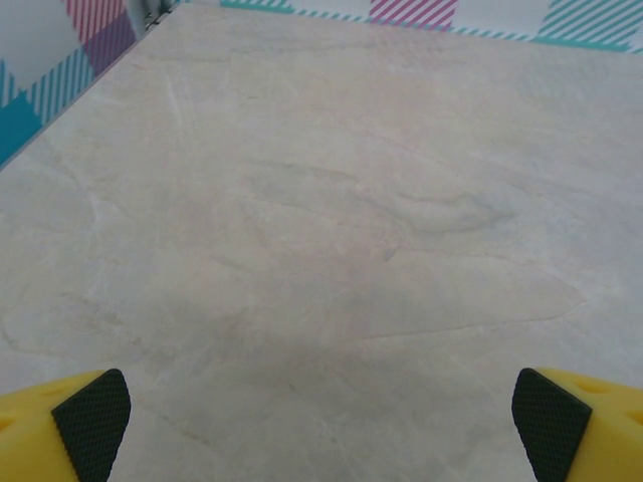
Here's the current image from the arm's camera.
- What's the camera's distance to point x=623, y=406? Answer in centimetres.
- around 7.1 centimetres
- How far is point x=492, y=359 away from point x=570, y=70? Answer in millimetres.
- around 294 millimetres
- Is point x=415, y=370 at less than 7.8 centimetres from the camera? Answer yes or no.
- no
